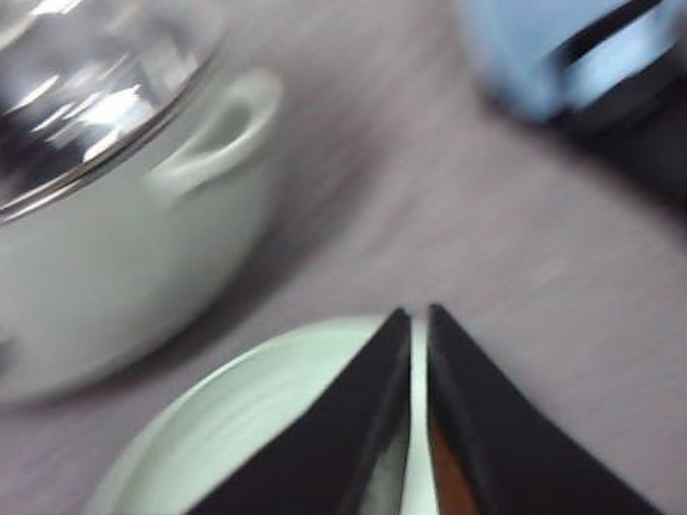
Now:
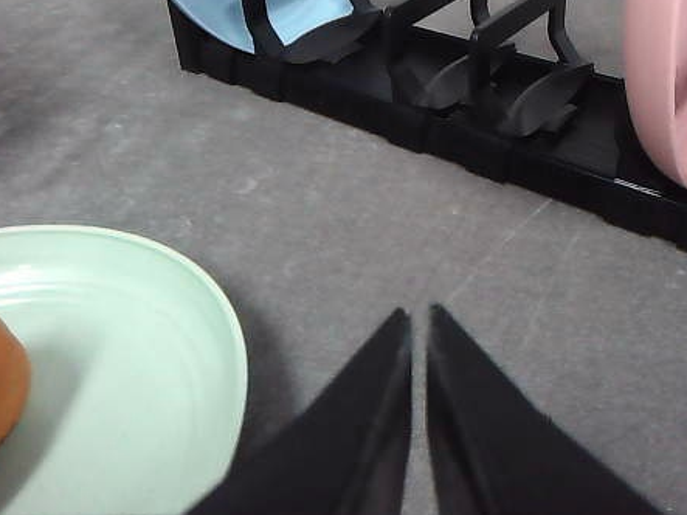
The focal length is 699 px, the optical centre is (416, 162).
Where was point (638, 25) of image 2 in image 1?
out of view
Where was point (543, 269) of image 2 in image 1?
out of view
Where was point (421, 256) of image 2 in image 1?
out of view
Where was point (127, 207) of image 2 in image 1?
[440, 288]
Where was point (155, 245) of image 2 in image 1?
hidden
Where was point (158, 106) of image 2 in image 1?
[463, 160]
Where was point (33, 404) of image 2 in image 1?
hidden
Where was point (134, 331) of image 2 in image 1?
hidden
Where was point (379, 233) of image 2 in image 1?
[673, 360]
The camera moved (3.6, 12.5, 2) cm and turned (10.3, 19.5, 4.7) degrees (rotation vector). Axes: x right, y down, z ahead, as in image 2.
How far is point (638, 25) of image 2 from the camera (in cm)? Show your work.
Match in image 1: out of view, so can't triangulate
Depth by eye ≈ 26.0 cm
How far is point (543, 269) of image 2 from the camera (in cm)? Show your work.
Match in image 1: out of view, so can't triangulate
Depth by eye ≈ 31.6 cm
